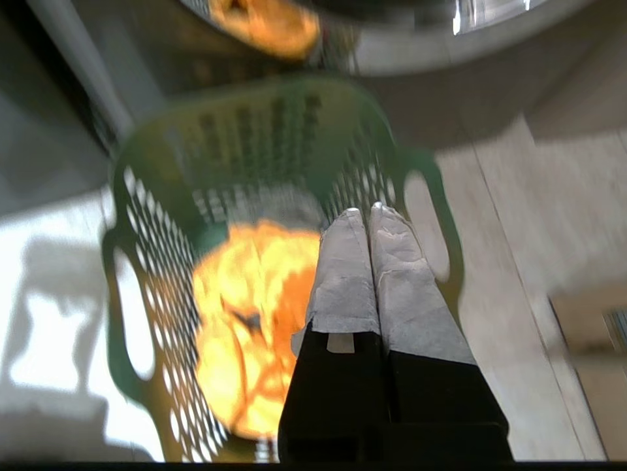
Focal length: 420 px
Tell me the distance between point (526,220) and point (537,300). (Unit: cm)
About 15.1 cm.
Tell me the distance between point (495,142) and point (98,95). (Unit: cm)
About 68.1 cm.
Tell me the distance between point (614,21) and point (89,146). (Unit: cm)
About 71.8 cm.
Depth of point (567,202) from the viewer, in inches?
About 31.2 in.
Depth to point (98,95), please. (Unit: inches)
About 19.0 in.
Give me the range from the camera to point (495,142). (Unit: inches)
About 32.0 in.
